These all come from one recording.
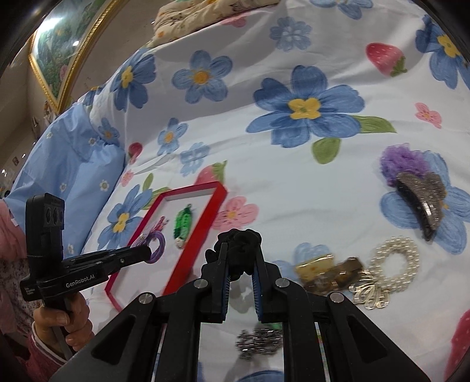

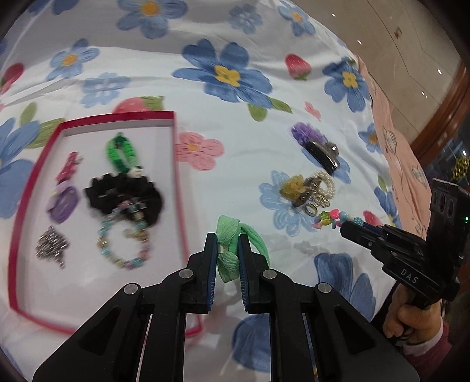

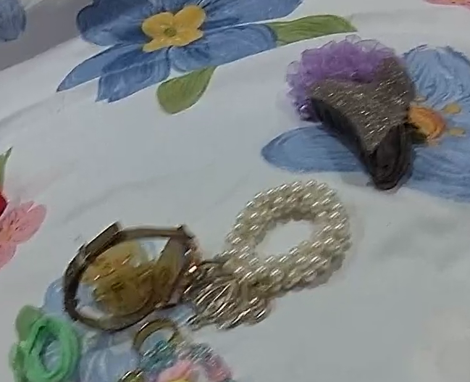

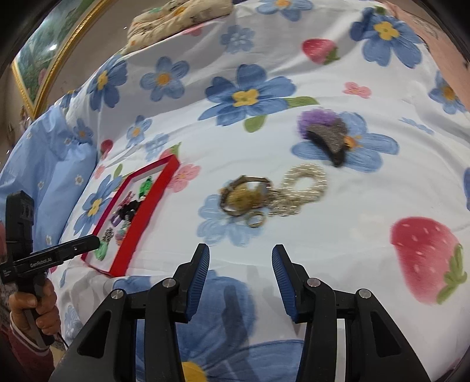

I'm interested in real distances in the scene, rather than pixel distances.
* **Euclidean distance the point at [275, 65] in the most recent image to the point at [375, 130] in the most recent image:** 37 centimeters
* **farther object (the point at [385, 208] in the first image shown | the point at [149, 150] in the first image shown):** the point at [149, 150] in the first image shown
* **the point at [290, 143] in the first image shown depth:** 32 centimeters
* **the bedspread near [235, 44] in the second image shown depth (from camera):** 39 centimeters
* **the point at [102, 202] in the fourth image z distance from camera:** 47 centimeters
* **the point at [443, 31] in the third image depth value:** 34 centimeters
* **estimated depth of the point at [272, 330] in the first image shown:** 15 centimeters
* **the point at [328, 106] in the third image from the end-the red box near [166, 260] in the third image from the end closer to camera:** the red box near [166, 260] in the third image from the end
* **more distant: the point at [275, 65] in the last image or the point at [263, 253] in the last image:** the point at [275, 65] in the last image
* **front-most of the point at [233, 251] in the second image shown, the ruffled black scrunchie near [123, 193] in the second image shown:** the point at [233, 251] in the second image shown
